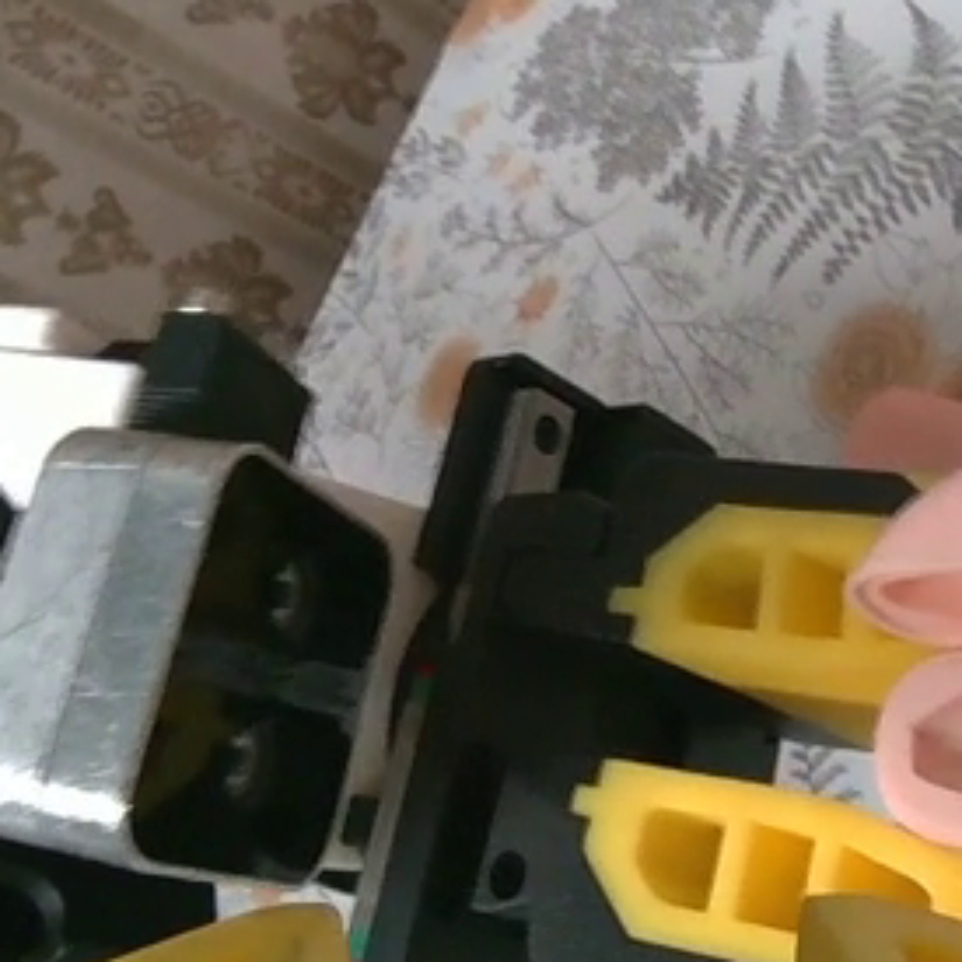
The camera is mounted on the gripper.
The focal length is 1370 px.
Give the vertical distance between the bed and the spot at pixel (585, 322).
Its height is 0.000 m.
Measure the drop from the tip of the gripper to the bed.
The tips are 0.213 m up.
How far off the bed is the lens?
It's 0.281 m up.
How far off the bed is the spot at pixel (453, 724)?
It's 0.181 m up.
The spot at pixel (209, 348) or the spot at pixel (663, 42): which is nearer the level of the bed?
It's the spot at pixel (663, 42).
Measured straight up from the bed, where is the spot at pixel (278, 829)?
Its height is 0.204 m.
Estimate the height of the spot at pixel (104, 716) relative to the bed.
It's 0.228 m up.
